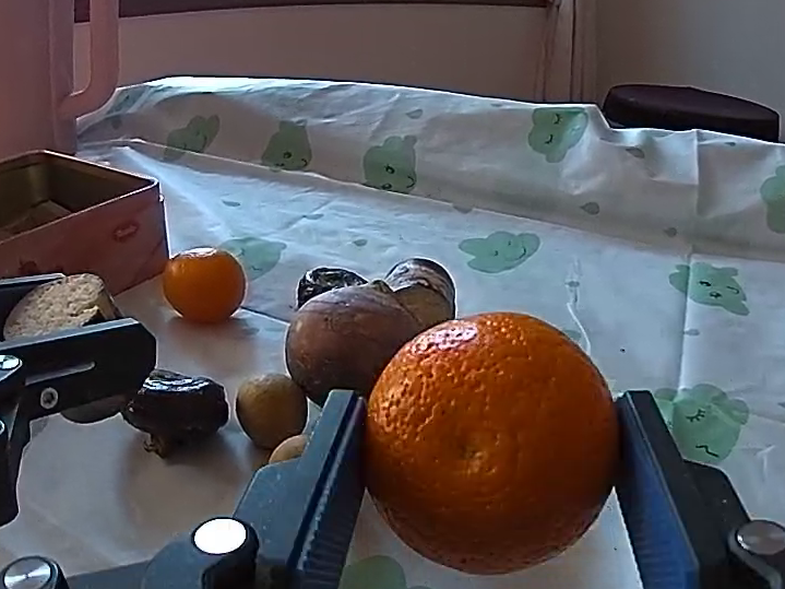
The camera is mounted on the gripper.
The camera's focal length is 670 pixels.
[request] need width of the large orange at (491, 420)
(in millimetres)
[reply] 41 millimetres
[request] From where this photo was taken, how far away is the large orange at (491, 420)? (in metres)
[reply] 0.100 metres
